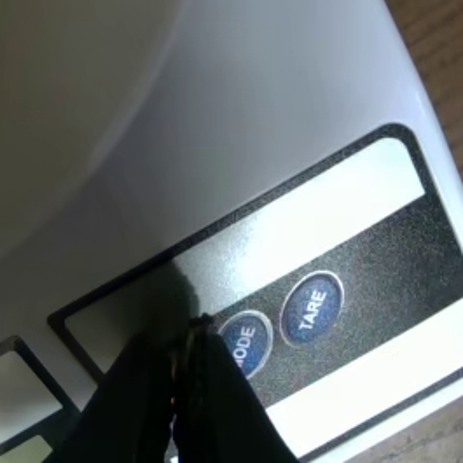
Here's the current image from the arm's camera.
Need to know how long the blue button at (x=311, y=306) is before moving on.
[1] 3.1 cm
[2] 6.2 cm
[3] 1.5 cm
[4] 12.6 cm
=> [3]
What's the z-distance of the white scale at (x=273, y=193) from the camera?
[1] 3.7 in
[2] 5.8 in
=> [1]
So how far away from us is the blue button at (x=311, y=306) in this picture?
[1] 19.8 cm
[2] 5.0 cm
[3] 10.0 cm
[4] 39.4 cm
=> [3]
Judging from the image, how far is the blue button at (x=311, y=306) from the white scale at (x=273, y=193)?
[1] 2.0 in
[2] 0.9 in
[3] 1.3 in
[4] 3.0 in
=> [2]
